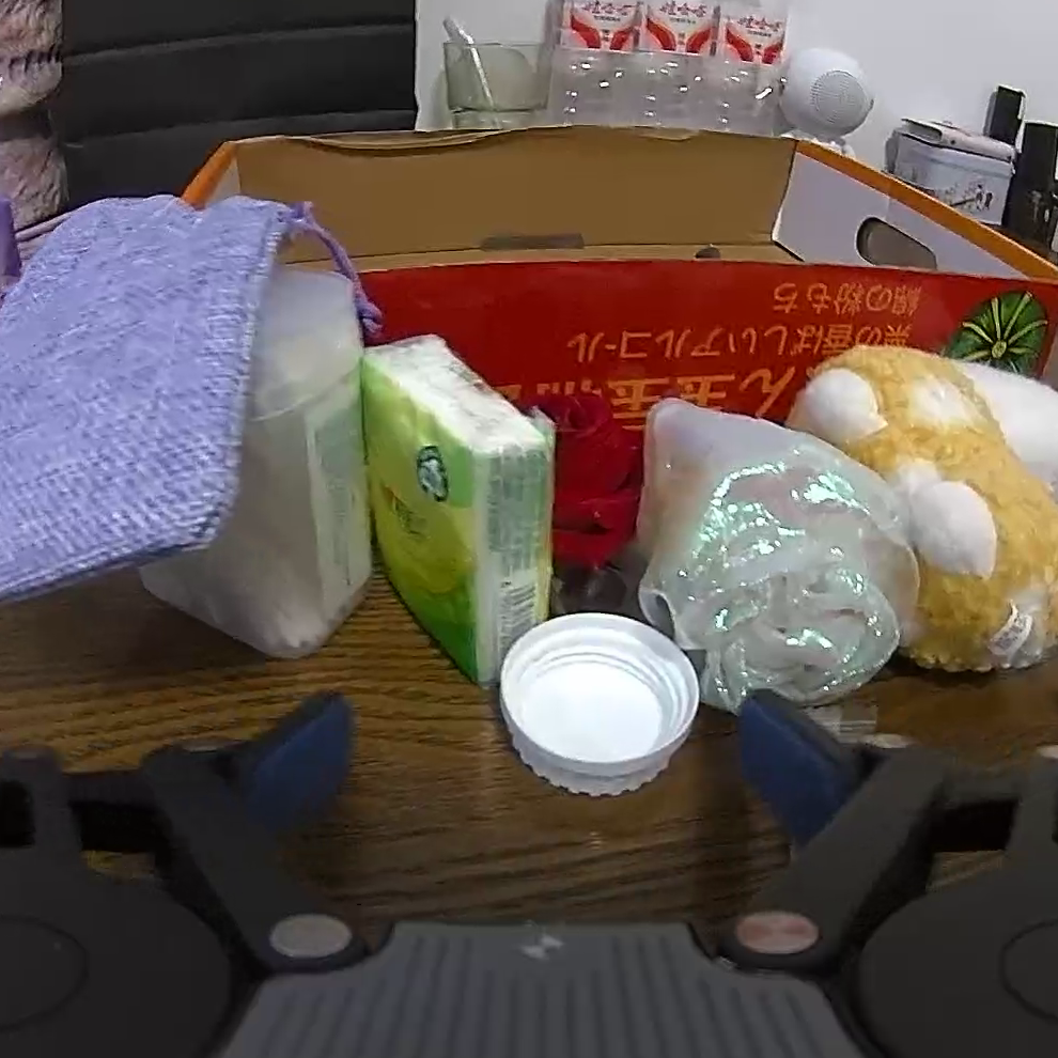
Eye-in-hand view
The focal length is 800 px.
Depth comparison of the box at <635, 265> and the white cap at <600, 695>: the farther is the box.
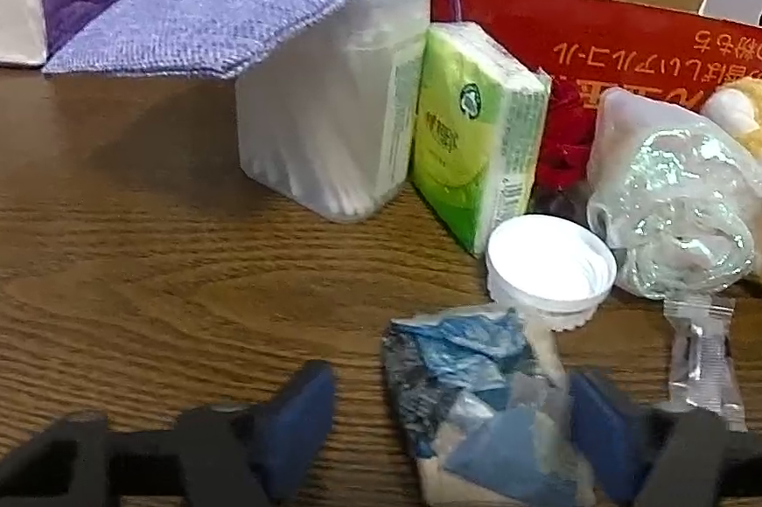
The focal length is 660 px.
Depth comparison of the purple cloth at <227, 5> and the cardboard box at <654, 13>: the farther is the cardboard box.
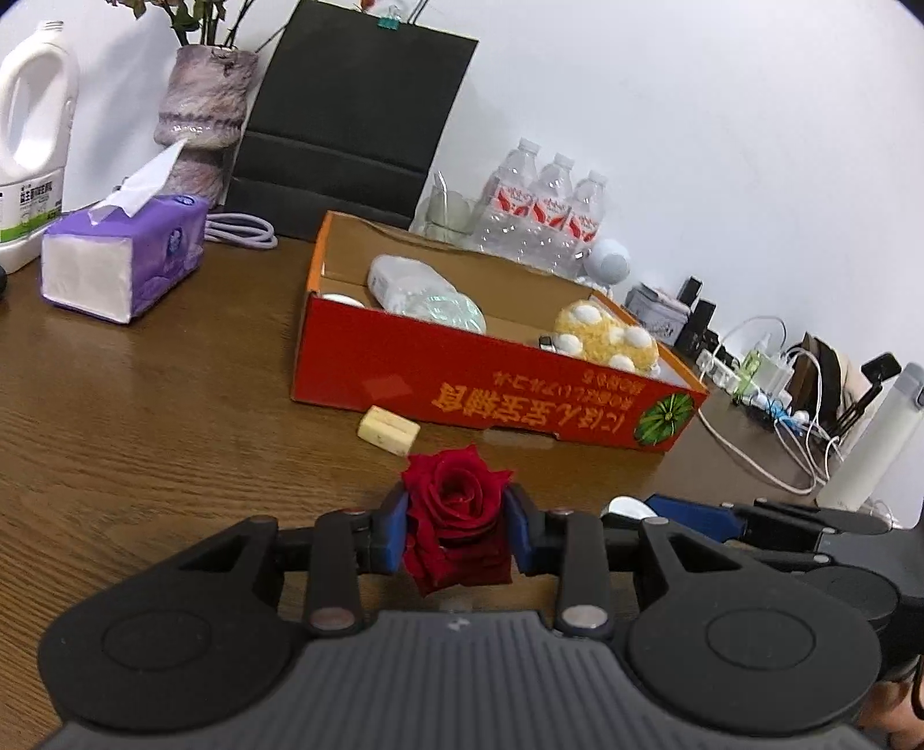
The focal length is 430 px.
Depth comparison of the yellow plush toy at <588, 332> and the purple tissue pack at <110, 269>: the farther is the yellow plush toy.
